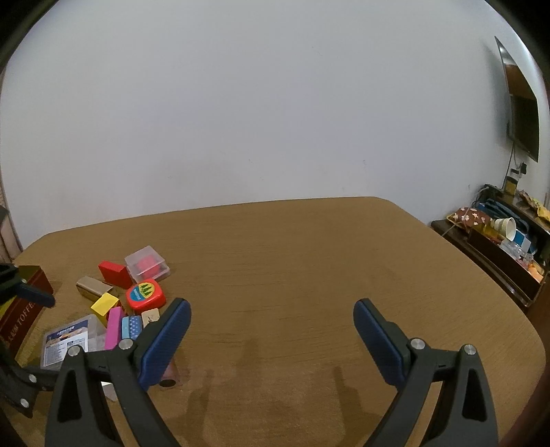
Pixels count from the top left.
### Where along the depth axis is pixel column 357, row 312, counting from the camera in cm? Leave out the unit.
9.7

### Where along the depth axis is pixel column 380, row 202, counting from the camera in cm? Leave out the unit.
42.8

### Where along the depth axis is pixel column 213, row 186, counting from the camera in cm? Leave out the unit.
47.4

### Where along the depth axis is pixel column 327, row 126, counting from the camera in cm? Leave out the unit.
42.5

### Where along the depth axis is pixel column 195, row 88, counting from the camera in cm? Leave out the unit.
35.0

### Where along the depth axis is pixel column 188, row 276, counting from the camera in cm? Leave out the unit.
24.3

